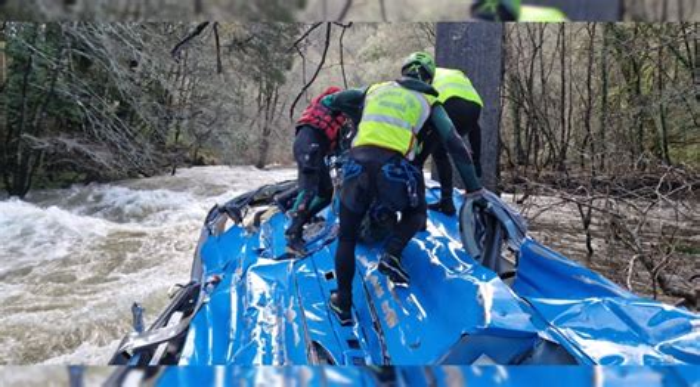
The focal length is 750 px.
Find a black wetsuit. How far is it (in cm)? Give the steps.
Position in the image: (384, 188)
Edges: (340, 306), (434, 90)
Size in the image = √((434 - 340)² + (306 - 90)²) = 236 px
Real size ≈ 137.1 cm
Distance from the camera = focal length · real size / size in the image = 750 · 137.1 / 236 = 435.7 cm
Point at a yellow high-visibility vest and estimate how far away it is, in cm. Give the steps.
Position in the image: (393, 117)
Edges: (353, 146), (423, 93)
Size in the image = √((423 - 353)² + (146 - 93)²) = 88 px
Real size ≈ 48.9 cm
Distance from the camera = focal length · real size / size in the image = 750 · 48.9 / 88 = 416.8 cm
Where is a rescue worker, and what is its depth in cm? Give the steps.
Position in the image: (392, 169)
Edges: (350, 322), (421, 53)
Size in the image = √((421 - 350)² + (322 - 53)²) = 278 px
Real size ≈ 158.9 cm
Distance from the camera = focal length · real size / size in the image = 750 · 158.9 / 278 = 428.7 cm
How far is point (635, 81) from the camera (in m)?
5.670
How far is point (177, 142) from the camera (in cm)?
554.6
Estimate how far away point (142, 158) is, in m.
5.525
